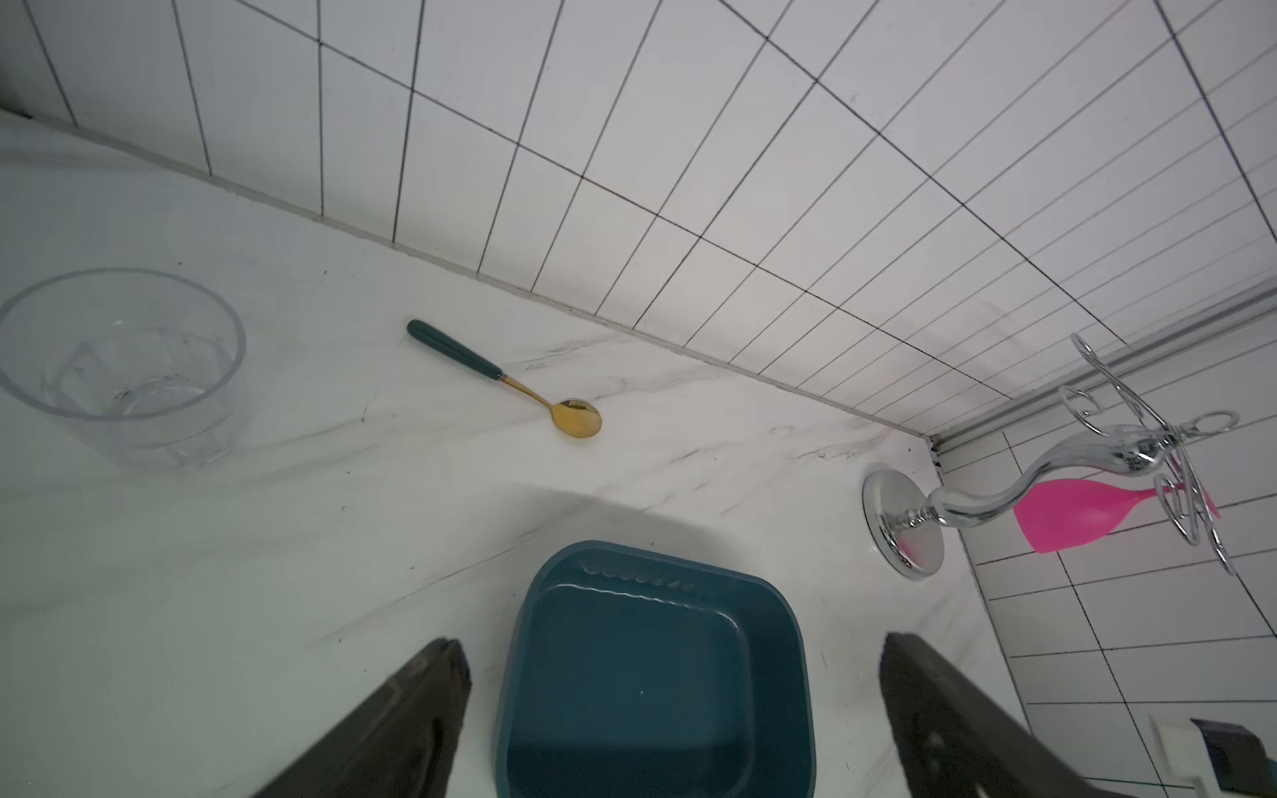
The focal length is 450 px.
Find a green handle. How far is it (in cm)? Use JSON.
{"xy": [419, 328], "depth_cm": 39.1}
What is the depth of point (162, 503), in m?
0.266
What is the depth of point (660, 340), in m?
0.583
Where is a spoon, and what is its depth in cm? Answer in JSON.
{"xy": [574, 413], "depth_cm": 43.8}
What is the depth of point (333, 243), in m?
0.394
